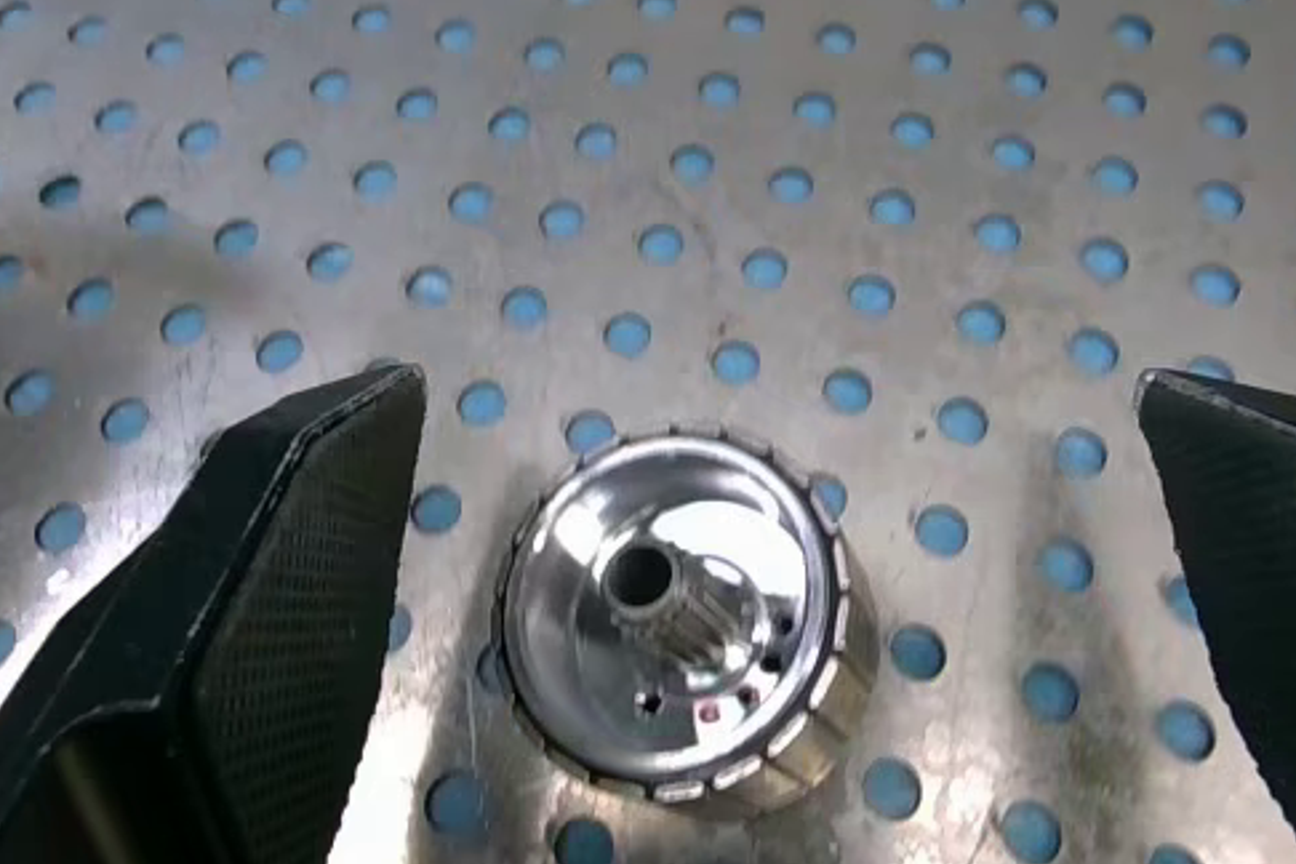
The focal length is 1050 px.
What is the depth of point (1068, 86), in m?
0.166
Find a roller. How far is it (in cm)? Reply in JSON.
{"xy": [676, 614], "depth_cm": 9.7}
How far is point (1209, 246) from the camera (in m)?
0.151
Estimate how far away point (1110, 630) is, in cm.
12.4
